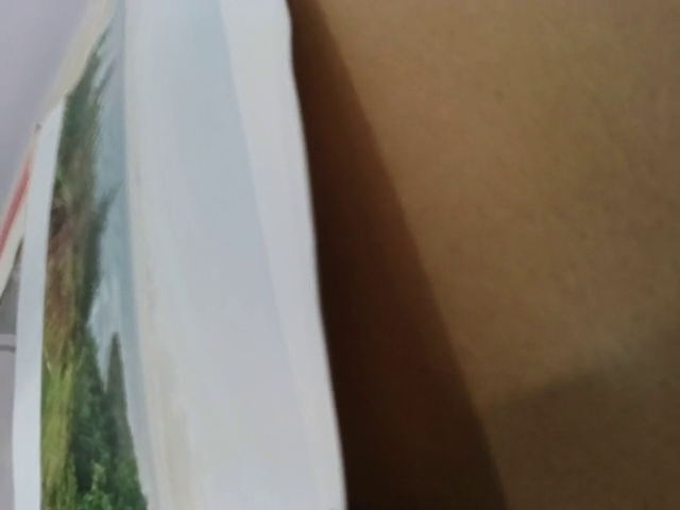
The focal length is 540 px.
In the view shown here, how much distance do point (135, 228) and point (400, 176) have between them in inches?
6.18

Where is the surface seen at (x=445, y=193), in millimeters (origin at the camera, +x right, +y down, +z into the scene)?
(22, -12, 105)

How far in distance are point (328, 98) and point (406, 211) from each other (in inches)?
1.76

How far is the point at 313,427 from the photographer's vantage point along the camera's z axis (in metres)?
0.12

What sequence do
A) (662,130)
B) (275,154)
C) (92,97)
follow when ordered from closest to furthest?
1. (662,130)
2. (275,154)
3. (92,97)

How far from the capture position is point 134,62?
288 mm

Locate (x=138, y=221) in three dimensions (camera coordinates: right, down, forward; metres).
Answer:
(-0.087, -0.015, 0.232)

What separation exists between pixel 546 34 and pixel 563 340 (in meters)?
0.06

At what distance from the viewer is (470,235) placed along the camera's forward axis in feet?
0.32

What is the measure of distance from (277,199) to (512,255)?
0.08 meters

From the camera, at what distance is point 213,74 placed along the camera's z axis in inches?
7.77

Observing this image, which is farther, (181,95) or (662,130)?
(181,95)

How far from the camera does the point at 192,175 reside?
0.20m

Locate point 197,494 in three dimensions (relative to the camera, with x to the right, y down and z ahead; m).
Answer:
(-0.043, 0.075, 0.159)

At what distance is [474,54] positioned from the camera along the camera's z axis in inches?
4.08

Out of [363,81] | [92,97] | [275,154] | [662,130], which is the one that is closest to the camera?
[662,130]

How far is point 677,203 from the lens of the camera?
0.233 feet

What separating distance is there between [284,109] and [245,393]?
8.1cm

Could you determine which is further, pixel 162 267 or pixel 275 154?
pixel 162 267

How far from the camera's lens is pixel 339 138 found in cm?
13.2

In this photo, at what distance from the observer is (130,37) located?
308 millimetres

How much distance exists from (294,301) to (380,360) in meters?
0.03
